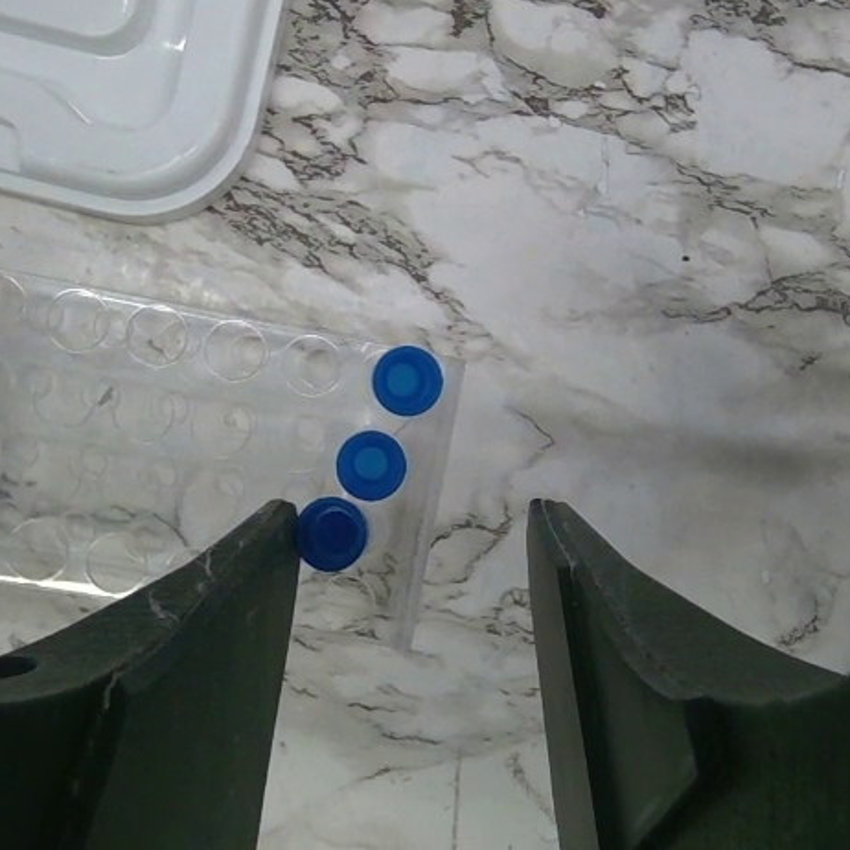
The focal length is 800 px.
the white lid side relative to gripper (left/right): Left.
